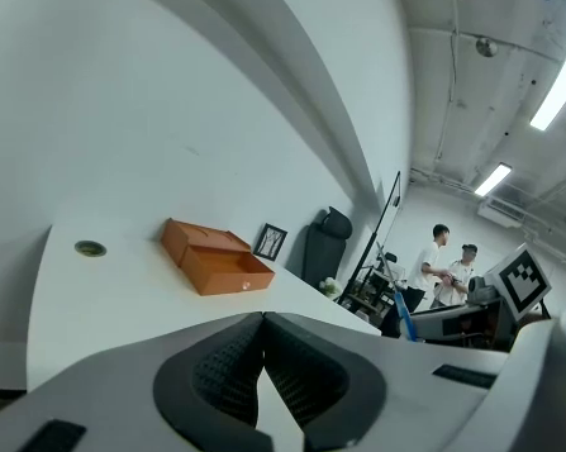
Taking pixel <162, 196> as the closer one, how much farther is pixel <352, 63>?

roughly 0.239 metres

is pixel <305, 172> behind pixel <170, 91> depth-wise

yes

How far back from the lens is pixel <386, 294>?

roughly 3.977 metres

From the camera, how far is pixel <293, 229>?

roughly 1.248 metres

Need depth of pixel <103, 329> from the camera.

roughly 0.191 metres

